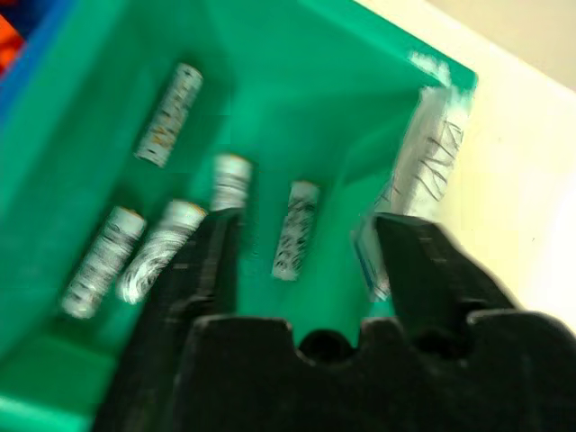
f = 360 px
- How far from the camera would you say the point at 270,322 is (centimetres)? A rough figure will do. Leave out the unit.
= 6
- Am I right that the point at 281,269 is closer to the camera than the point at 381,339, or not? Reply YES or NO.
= NO.
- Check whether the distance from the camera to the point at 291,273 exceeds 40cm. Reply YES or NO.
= NO.
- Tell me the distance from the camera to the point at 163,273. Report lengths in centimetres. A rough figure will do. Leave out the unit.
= 7
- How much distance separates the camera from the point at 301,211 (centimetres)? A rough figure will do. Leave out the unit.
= 20
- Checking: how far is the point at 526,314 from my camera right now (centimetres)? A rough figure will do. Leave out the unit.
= 6
